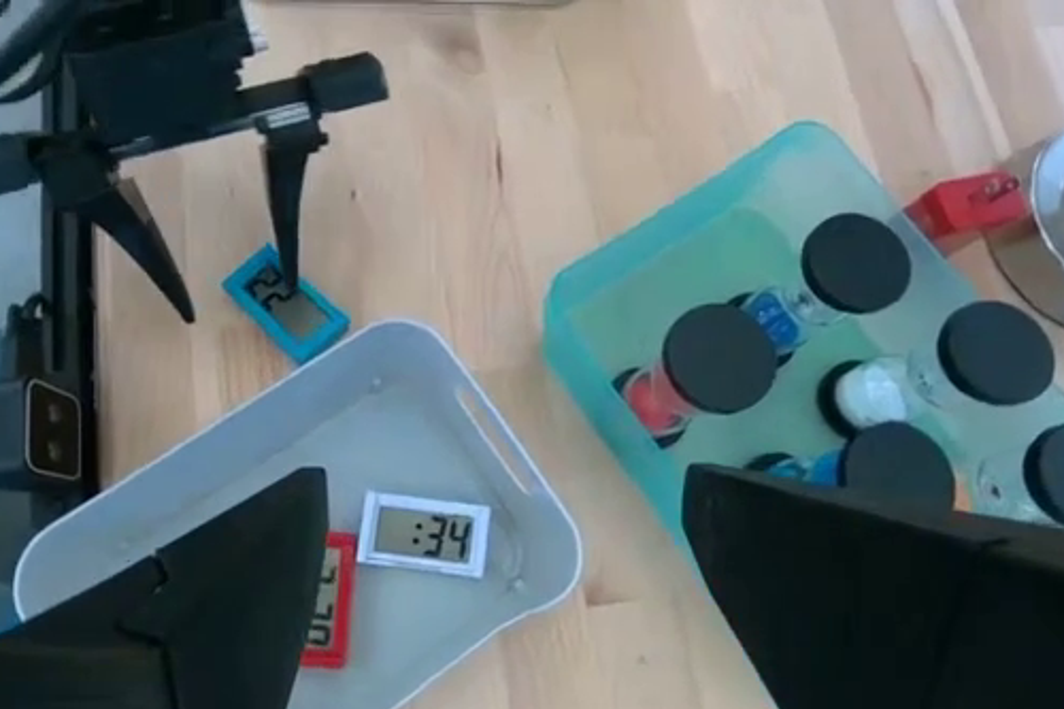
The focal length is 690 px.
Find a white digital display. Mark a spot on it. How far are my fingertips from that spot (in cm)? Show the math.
Where the fingertips would meet: at (517, 499), depth: about 10.9 cm
White digital display: at (420, 531), depth: about 34.1 cm
Forward = object depth - fingertip depth = 34.1 - 10.9 = 23.2 cm
Right of the fingertips: about -2.5 cm
Down from the fingertips: about 5.5 cm
Distance = sqrt(forward^2 + right^2 + down^2) = sqrt(23.2^2 + (-2.5)^2 + 5.5^2) = 24.0 cm
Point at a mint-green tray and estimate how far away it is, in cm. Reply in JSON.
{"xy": [626, 299], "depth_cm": 39.6}
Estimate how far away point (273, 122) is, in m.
0.302
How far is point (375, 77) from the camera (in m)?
0.299
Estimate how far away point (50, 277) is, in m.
0.373
